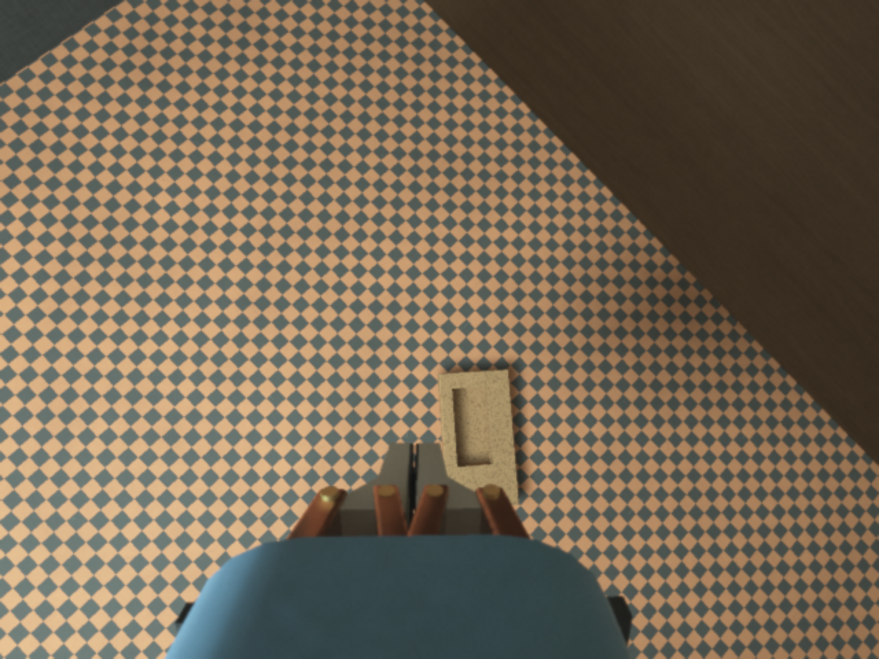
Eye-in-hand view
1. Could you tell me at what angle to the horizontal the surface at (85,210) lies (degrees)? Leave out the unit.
0
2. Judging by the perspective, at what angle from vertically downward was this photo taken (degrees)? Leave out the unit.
10
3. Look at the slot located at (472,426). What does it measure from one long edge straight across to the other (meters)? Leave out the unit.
0.022
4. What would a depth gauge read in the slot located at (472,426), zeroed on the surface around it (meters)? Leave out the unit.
0.009
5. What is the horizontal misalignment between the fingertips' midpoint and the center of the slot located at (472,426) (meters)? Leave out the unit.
0.042
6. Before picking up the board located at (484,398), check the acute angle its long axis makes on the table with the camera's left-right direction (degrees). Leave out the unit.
86
